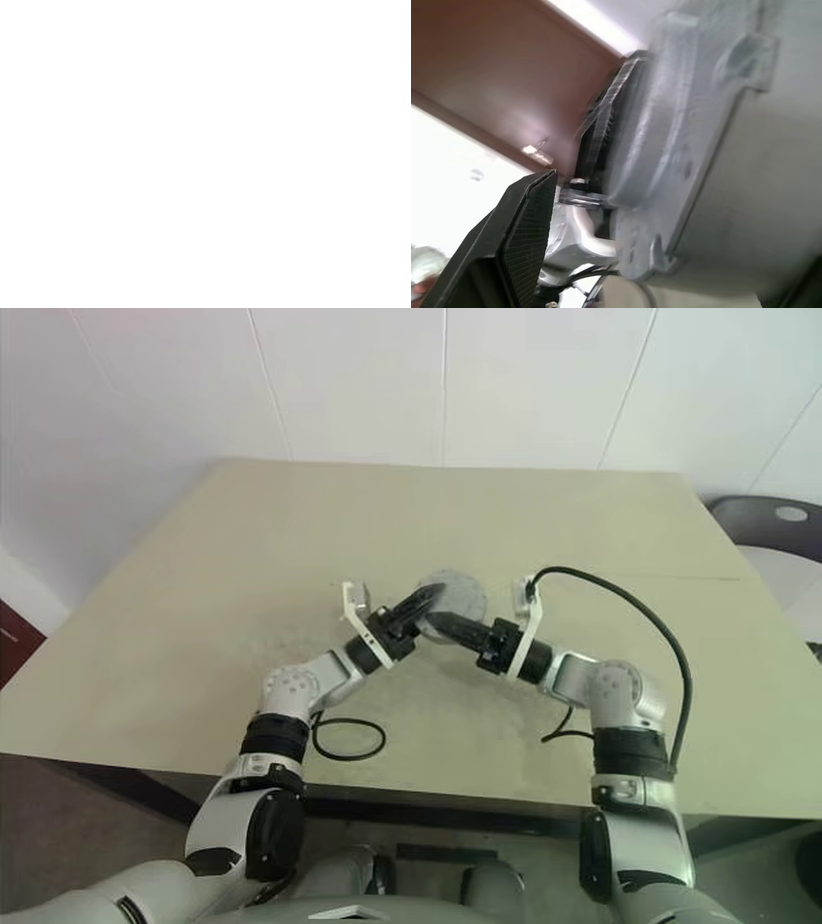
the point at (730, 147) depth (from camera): 6.3 centimetres
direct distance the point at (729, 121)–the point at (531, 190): 6.0 centimetres
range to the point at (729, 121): 6.2 centimetres
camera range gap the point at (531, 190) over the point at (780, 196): 2.1 centimetres
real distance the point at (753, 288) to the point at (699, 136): 4.4 centimetres
